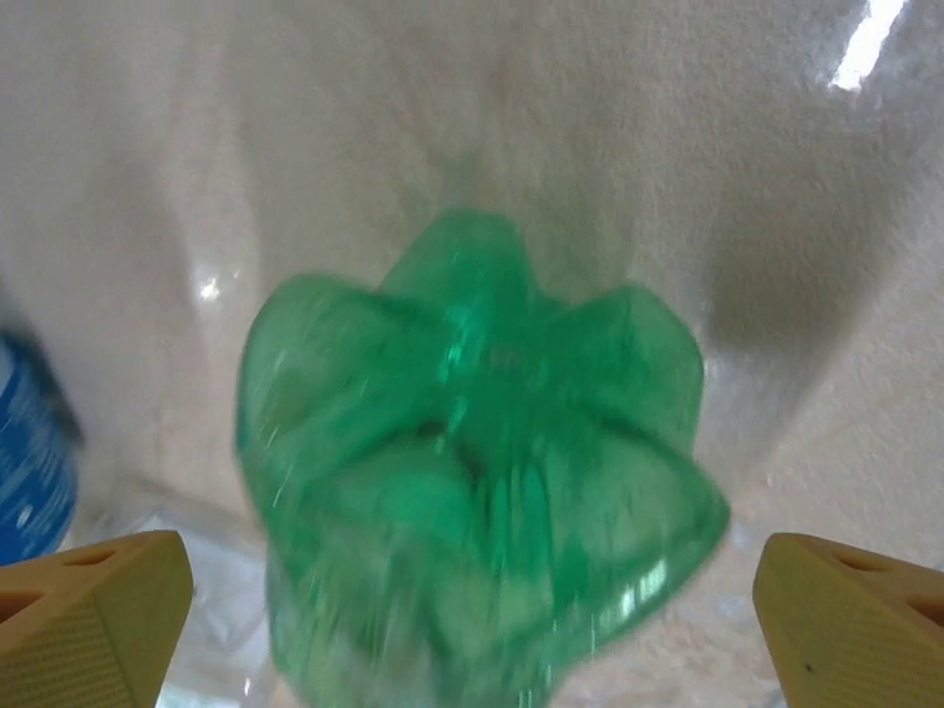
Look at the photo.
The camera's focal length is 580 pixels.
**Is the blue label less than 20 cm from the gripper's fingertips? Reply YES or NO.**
YES.

